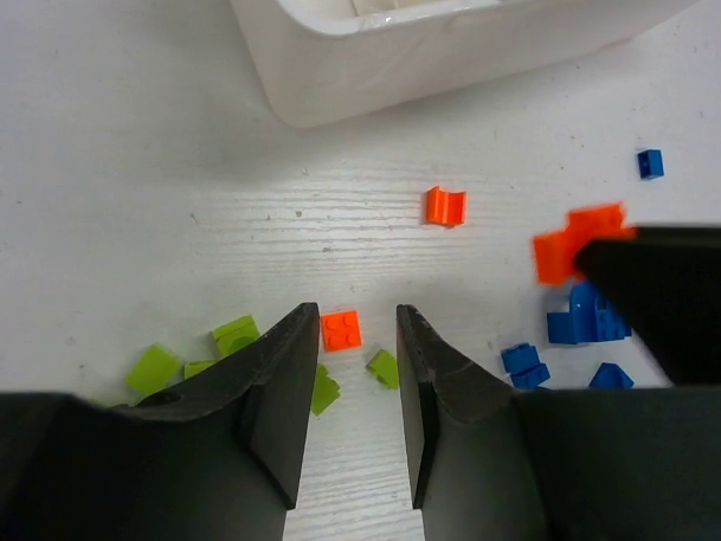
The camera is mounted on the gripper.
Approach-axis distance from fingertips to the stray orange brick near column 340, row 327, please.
25mm
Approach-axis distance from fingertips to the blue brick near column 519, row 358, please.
24mm
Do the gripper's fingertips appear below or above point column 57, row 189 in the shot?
Below
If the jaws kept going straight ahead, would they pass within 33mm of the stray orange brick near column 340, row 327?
No
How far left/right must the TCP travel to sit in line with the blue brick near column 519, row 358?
73mm right
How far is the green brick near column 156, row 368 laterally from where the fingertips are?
75mm left
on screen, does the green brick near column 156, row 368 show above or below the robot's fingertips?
Below
